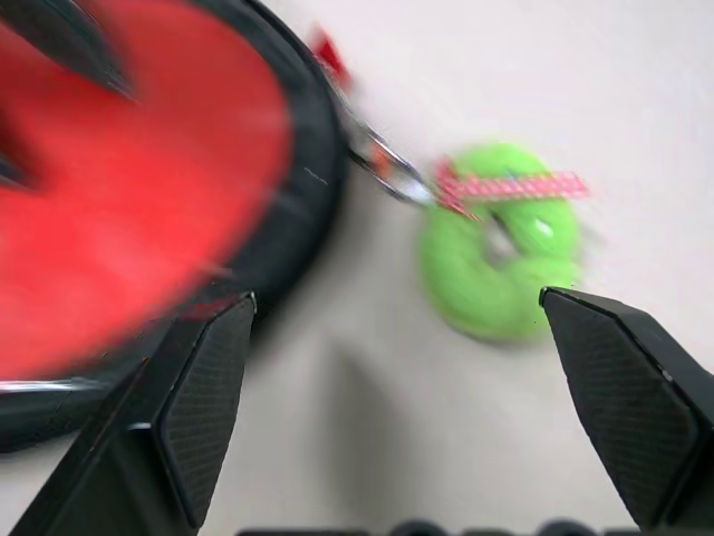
Operator: How far off is pixel <170, 489> from whoever took this picture? (in centimetres) Leave out the unit.
Robot: 6.3
Operator: Estimate how far pixel <289, 410> lies from pixel <347, 220> in the physical scene. (in centimetres) Leave out the unit.
Robot: 6.9
Operator: Measure the straight-line distance from pixel <664, 490> to pixel <170, 489>. (in centimetres) Leave out the unit.
Robot: 7.3
